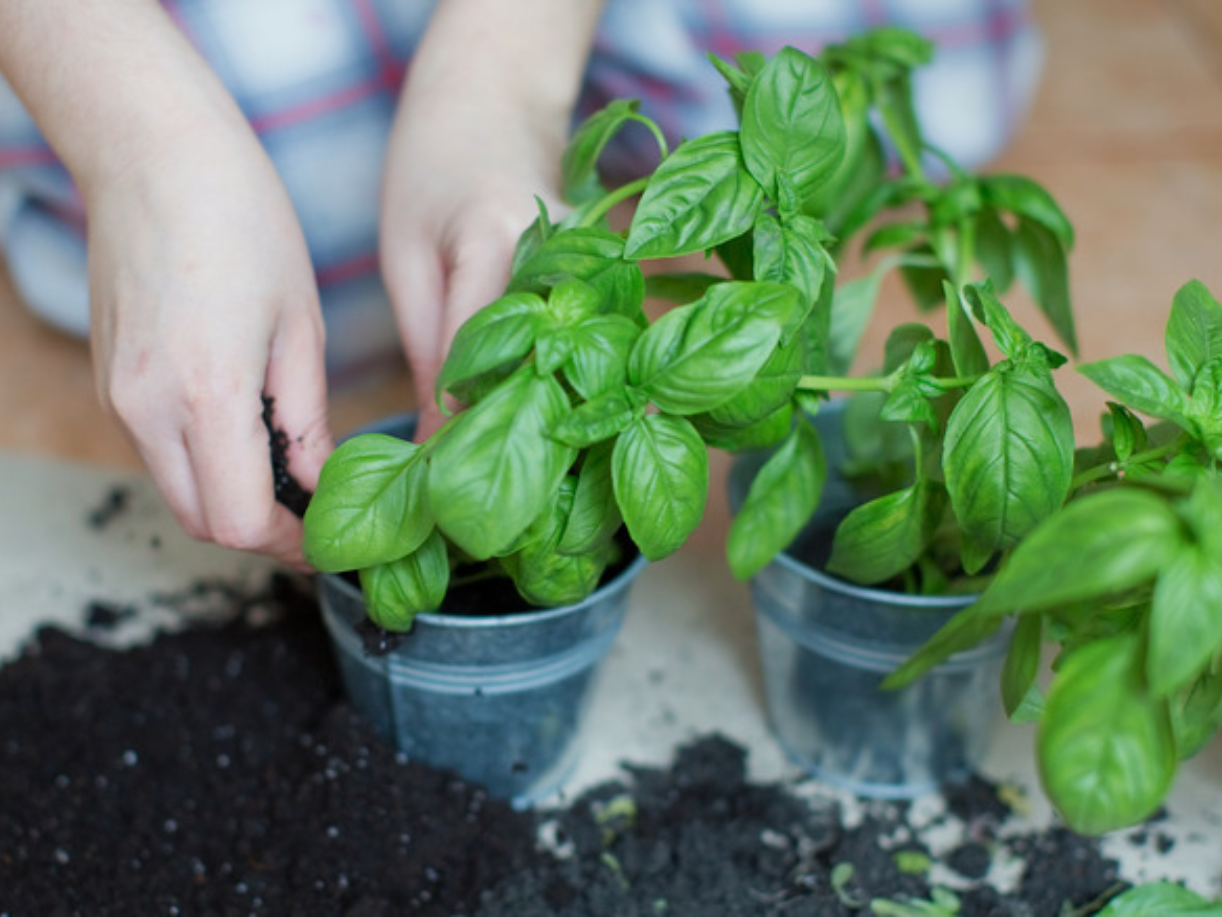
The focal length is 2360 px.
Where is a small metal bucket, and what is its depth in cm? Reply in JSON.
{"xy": [856, 656], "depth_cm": 78.0}
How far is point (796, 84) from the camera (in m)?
0.678
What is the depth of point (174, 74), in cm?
77.2
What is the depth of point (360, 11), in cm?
97.0
